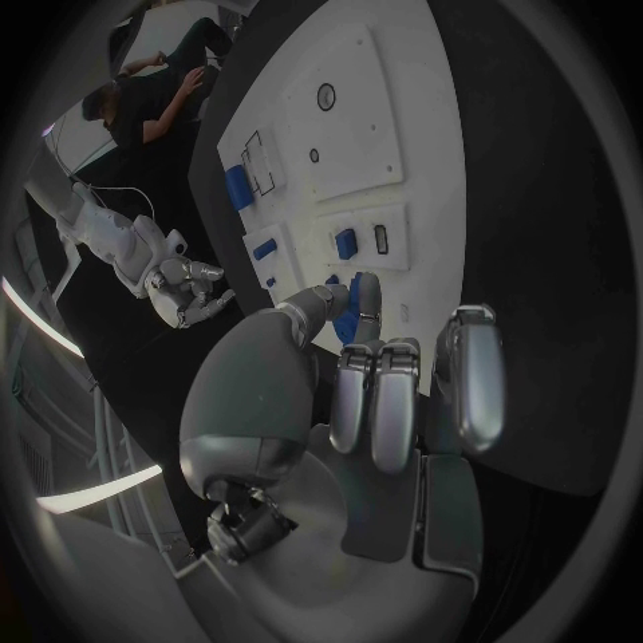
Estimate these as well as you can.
Pixel (458, 239) — depth, in cm? -> 12.0 cm.
Is pixel (430, 265) more in the foreground than pixel (176, 320)? Write 1 for yes and 0 for no. -> 1
How far does the camera sit from pixel (194, 176), in cm? -> 42.1 cm.
How far are pixel (194, 176) and pixel (176, 320) from each other, in cm? -> 42.7 cm.
